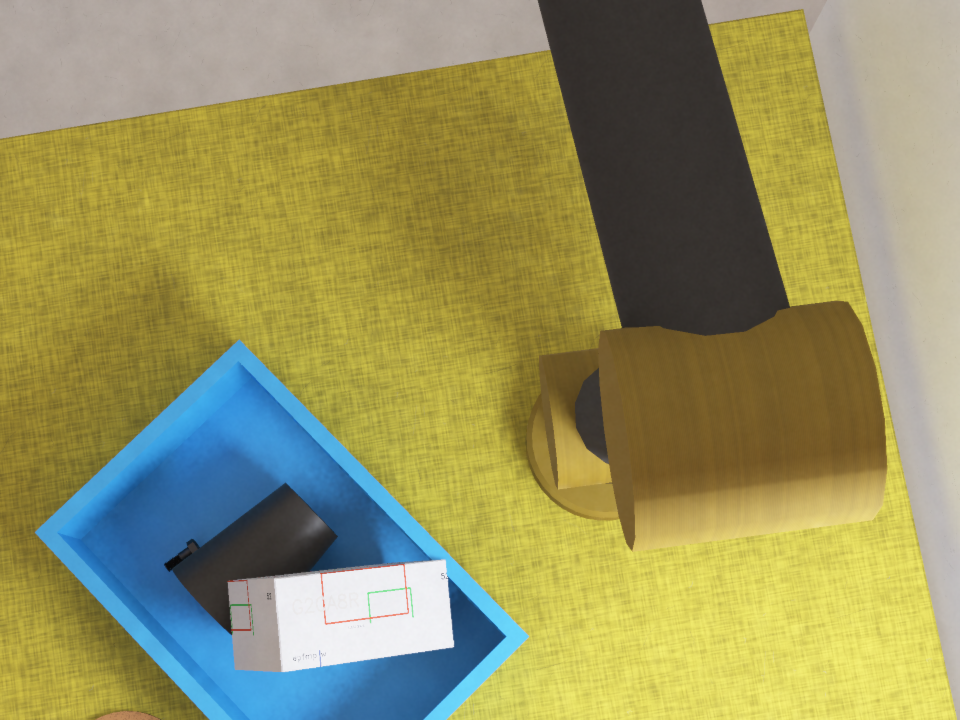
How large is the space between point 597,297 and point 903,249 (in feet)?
0.772

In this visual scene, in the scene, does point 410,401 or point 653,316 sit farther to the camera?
point 410,401

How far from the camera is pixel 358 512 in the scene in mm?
1253

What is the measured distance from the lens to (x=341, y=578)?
3.698ft

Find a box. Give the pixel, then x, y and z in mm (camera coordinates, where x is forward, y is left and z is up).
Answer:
[339, 615], at (1123, 96, -174)

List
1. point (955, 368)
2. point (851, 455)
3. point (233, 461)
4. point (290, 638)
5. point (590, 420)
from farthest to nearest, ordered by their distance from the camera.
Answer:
point (233, 461)
point (955, 368)
point (290, 638)
point (590, 420)
point (851, 455)

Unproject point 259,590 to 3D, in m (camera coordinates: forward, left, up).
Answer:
(1.120, 0.150, -0.157)

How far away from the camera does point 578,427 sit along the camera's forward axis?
1.039 m

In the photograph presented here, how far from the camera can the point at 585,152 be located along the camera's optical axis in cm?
69.7

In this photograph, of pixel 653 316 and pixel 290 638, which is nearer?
pixel 653 316

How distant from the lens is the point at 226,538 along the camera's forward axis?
46.70 inches

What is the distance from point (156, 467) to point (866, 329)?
1.831ft

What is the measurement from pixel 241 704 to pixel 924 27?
689 mm

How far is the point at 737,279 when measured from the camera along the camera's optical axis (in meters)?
0.654

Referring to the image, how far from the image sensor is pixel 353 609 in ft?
3.704

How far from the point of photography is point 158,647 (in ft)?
3.819

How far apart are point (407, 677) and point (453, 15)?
1095 millimetres

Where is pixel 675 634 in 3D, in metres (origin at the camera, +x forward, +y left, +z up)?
(1.240, -0.147, -0.206)
